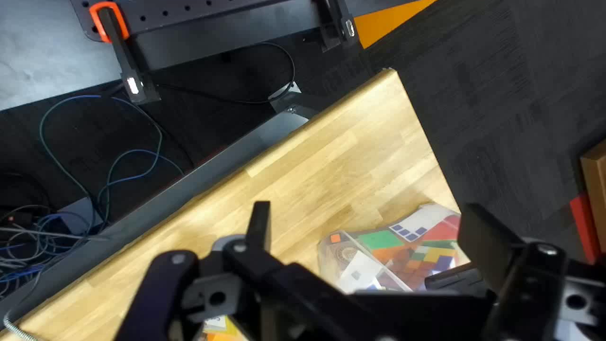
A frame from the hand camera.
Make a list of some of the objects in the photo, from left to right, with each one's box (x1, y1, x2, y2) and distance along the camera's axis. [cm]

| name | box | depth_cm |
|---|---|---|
| black cable | [0, 169, 55, 214] | 107.1 |
| blue cable | [37, 211, 90, 256] | 109.4 |
| orange black clamp | [89, 1, 160, 104] | 34.4 |
| black cable | [99, 80, 124, 98] | 106.5 |
| clear plastic bag | [319, 204, 469, 293] | 48.7 |

